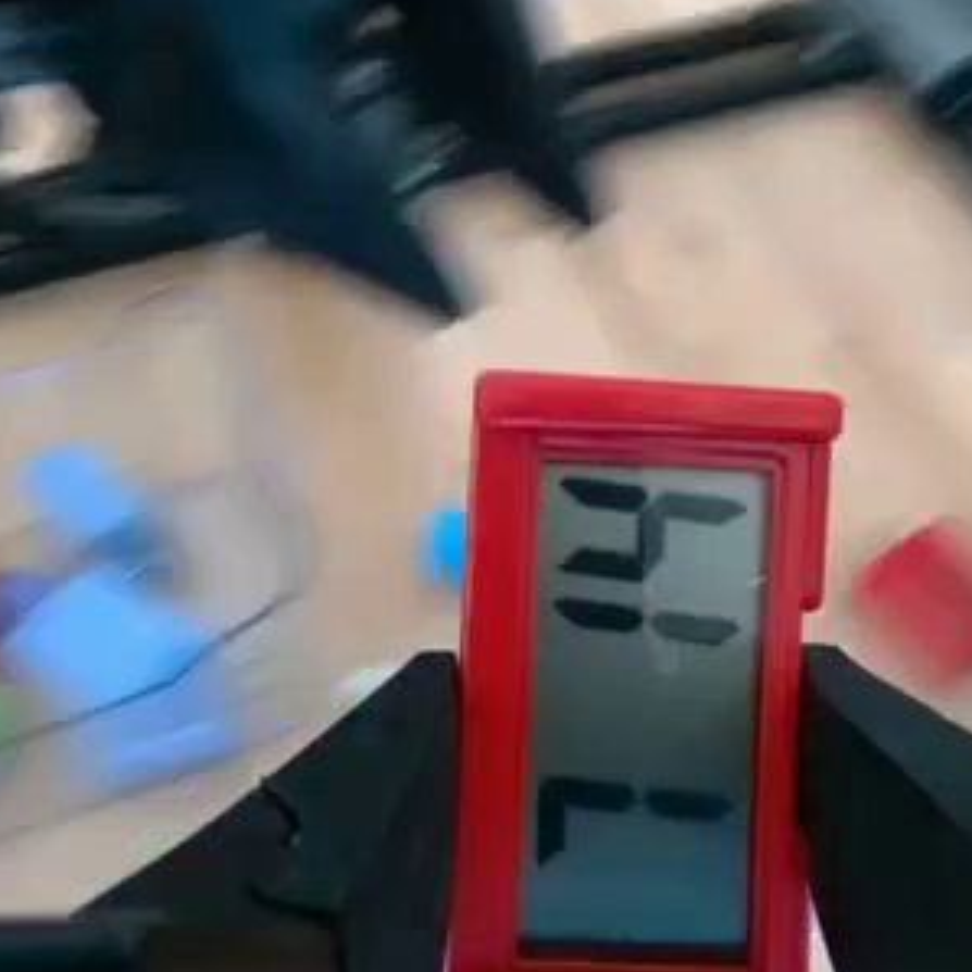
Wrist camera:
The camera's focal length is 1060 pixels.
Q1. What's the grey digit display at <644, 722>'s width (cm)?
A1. Around 2.1 cm across.

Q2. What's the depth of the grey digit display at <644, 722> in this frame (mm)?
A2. Maybe 98 mm.

